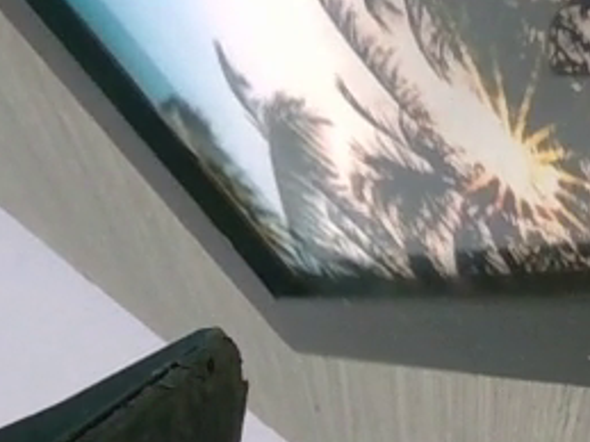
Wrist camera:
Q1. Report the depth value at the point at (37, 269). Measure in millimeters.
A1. 622 millimeters

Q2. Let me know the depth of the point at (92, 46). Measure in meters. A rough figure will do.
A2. 0.24 meters

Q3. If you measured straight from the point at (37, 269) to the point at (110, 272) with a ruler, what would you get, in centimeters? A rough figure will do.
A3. 16 centimeters

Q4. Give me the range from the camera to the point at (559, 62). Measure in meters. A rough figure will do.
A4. 0.12 meters

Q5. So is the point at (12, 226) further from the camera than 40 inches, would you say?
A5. no

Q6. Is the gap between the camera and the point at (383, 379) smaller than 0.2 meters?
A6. no

